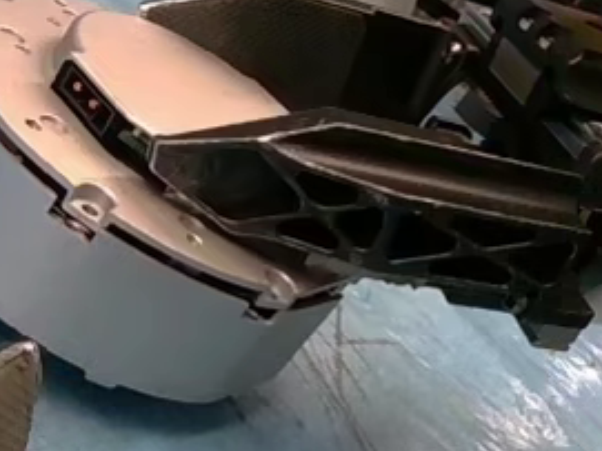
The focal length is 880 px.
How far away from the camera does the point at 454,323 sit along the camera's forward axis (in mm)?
321

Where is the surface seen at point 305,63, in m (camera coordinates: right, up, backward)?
(0.001, 0.035, -0.196)

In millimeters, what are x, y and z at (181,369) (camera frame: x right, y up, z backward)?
(-21, -25, -148)

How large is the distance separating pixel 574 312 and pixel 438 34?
73 millimetres

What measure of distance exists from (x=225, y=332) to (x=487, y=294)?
0.159ft

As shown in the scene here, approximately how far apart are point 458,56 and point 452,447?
0.101 meters

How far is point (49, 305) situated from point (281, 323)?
39 mm

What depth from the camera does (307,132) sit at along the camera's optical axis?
137mm

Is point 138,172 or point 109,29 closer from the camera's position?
point 138,172

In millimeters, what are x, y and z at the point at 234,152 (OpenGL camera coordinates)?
(-10, 11, -138)

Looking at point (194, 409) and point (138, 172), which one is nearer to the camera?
point (138, 172)

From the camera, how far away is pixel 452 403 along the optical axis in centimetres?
25.7

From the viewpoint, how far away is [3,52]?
0.154 meters

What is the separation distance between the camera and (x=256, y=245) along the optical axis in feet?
0.479

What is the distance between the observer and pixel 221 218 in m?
0.142

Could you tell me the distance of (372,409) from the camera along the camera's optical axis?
8.64 inches

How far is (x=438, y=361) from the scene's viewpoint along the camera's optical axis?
0.280 metres

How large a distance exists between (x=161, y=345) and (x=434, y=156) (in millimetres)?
54

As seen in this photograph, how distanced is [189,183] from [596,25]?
0.095 m

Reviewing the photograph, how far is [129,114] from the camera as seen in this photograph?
0.143 meters
